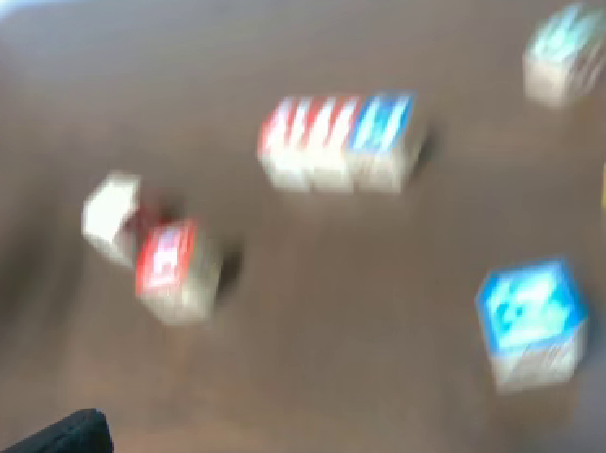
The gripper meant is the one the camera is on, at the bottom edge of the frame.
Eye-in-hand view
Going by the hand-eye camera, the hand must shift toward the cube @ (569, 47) up.
